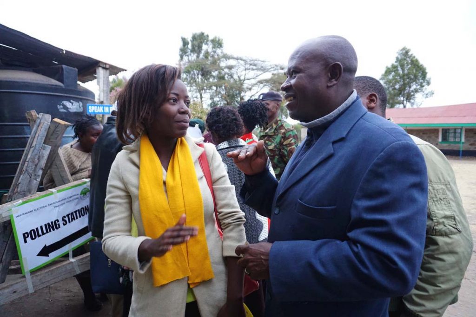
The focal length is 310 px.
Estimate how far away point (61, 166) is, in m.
3.240
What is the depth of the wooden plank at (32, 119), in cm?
314.1
